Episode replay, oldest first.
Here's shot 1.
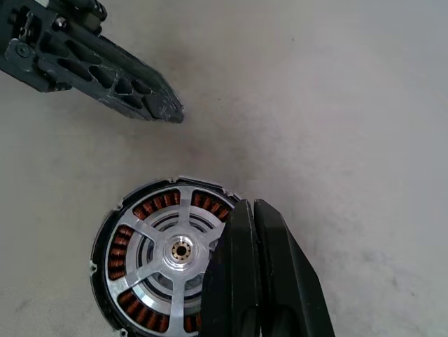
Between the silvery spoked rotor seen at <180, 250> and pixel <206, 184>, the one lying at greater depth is pixel <206, 184>.
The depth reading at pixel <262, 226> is 79 millimeters.
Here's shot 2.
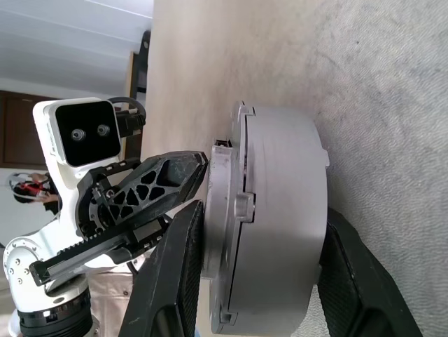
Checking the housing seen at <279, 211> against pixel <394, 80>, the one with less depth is the housing seen at <279, 211>.
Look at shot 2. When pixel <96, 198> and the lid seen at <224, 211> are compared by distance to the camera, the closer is the lid seen at <224, 211>.
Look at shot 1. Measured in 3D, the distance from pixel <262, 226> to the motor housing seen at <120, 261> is 64 millimeters.
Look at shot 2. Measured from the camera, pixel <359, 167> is 102 millimeters away.
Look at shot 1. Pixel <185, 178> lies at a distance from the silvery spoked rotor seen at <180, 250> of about 37 millimeters.
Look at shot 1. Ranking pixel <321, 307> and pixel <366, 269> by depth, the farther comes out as pixel <366, 269>.
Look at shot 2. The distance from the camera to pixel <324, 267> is 78 millimeters.
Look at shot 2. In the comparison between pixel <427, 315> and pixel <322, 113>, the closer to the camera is pixel <427, 315>.
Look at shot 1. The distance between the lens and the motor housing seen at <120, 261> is 110 millimeters.
